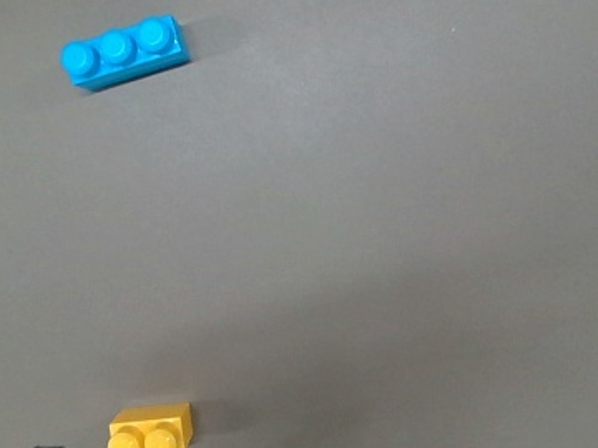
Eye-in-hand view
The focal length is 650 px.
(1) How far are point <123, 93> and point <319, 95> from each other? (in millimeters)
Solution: roughly 171 mm
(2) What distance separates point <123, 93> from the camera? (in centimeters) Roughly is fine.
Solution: 56 cm, roughly.
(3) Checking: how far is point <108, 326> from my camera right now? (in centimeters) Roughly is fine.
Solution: Close to 58 cm.
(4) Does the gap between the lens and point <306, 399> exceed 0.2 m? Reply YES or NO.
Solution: YES
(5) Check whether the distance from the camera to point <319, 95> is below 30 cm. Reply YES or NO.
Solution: NO
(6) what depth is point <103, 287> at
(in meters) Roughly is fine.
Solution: Somewhere near 0.58 m.
